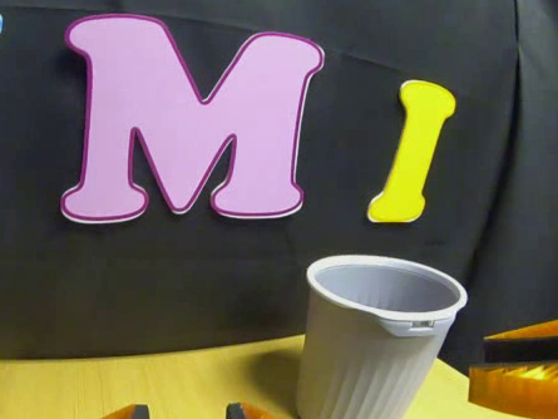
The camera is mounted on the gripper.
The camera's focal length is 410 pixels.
<question>Could you estimate how far the spot at pixel column 322, row 23 is from the camera, in centimeters?</question>
<answer>48.4</answer>
<question>Along the viewing direction, how far away is the spot at pixel column 469, row 131, in centimeters?</question>
<answer>67.2</answer>
<question>I wonder if the spot at pixel column 38, row 148 is further away from the camera than the spot at pixel column 127, row 211. Write 1 for yes and 0 for no.</question>
<answer>0</answer>
<question>Quick one: depth of the spot at pixel column 173, row 404, in centimeters?</question>
<answer>48.2</answer>
